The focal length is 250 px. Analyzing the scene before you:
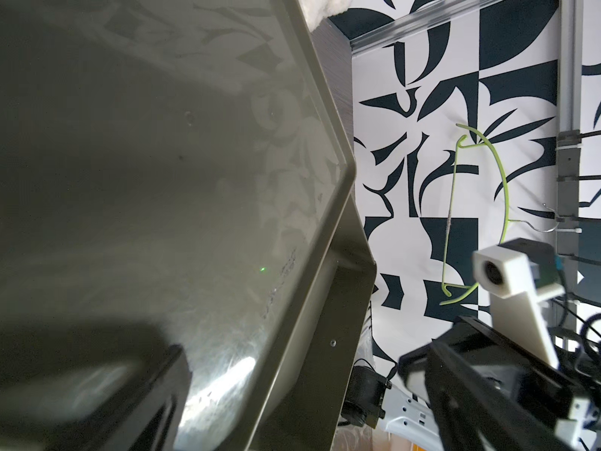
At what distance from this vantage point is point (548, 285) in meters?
0.184

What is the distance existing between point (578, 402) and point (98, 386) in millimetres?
262

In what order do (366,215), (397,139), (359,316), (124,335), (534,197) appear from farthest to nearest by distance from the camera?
(366,215) → (397,139) → (534,197) → (359,316) → (124,335)

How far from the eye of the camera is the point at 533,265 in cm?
18.1

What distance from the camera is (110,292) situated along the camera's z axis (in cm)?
8.0

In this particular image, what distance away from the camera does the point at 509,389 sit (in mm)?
180

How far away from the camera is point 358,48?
725mm

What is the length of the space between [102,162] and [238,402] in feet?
0.369

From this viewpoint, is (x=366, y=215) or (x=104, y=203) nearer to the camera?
(x=104, y=203)

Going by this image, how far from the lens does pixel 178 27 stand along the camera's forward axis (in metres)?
0.089

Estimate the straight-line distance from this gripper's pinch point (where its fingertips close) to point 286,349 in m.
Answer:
0.047

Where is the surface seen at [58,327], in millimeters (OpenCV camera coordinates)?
(-67, 26, 71)

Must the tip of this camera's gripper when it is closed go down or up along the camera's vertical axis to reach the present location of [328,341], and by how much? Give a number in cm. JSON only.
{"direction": "down", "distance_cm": 7.6}

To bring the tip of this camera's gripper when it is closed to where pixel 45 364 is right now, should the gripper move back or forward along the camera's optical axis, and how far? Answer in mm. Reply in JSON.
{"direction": "back", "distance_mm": 27}

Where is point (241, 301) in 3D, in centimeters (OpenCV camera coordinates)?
(-2.8, 3.4, 12.2)

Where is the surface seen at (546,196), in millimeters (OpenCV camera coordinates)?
(533, -60, 540)

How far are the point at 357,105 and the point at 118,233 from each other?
2.606 ft

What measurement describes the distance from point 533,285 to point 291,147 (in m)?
0.197

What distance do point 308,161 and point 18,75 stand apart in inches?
4.74

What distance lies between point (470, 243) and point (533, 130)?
267 millimetres

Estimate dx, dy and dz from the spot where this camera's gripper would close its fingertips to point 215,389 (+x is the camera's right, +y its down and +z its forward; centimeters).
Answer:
(-3.8, 2.0, 1.6)

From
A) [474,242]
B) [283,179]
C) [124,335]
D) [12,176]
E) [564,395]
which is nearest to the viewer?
[12,176]

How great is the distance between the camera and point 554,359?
0.197m

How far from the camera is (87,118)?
0.231ft

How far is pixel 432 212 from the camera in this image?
67.6cm

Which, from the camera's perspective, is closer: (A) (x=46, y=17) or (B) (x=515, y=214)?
(A) (x=46, y=17)

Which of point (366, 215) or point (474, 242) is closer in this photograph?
point (474, 242)
